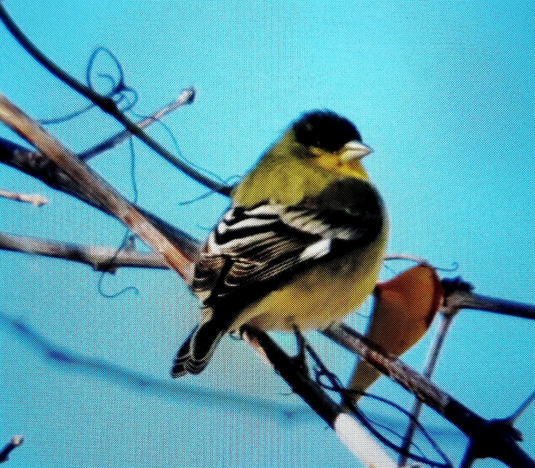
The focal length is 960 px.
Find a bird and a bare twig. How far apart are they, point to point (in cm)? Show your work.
Bird: at (291, 240), depth ≈ 31.3 cm
Bare twig: at (427, 374), depth ≈ 30.5 cm
Difference in the image plane ≈ 6.0 cm
Depth difference = 31.3 − 30.5 = 0.8 cm
Distance = √(difference in the image plane² + depth difference²) = √(6.0² + 0.8²) = 6.1 cm
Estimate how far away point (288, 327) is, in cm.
32.1
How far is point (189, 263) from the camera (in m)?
0.29
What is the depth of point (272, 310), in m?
0.32
